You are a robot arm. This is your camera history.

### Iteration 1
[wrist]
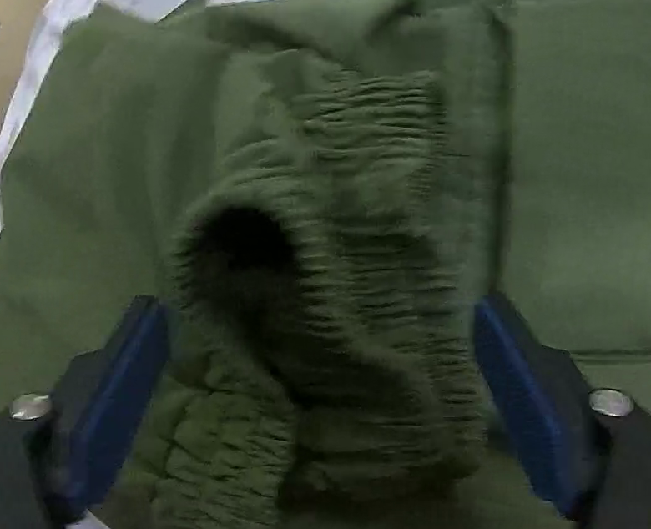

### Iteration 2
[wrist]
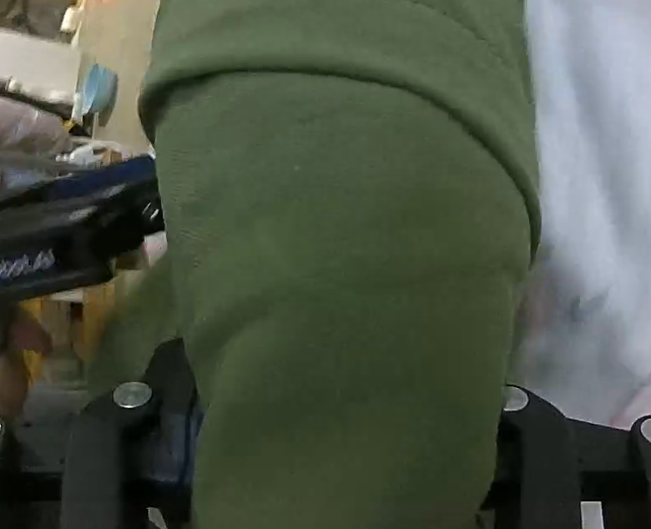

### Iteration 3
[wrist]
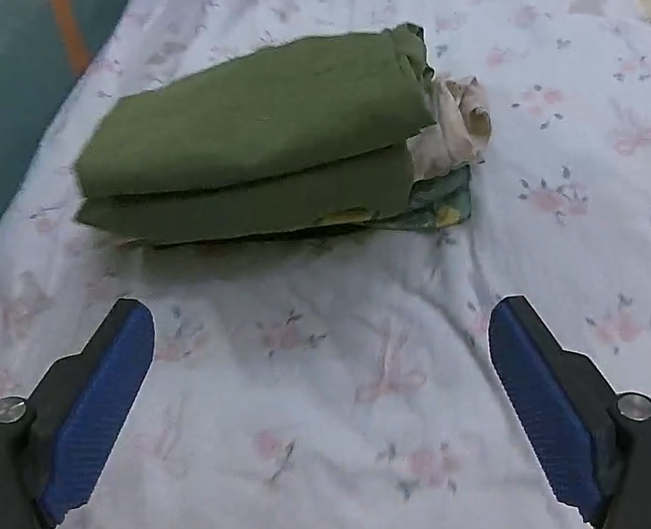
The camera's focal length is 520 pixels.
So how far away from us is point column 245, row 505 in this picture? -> 32.4cm.
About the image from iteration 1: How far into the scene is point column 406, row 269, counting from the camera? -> 14.0cm.
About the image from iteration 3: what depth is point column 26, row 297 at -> 45.6cm.
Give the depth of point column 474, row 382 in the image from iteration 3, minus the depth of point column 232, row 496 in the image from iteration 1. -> 18.2cm.
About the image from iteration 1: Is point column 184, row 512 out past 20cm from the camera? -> No.
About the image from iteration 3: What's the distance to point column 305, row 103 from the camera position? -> 32.8cm.
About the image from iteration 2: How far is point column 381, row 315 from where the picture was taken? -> 7.3cm.
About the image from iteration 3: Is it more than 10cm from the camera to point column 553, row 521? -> Yes.
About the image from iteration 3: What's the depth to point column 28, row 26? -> 56.7cm.
